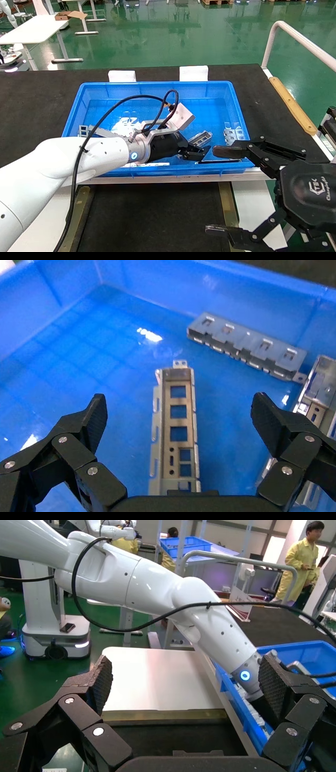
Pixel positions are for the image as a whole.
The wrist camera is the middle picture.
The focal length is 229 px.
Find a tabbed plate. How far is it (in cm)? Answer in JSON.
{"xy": [247, 346], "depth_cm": 20.1}
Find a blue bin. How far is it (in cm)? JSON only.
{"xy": [257, 287], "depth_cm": 18.9}
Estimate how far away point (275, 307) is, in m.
0.191
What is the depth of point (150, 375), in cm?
22.1
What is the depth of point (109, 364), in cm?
23.4
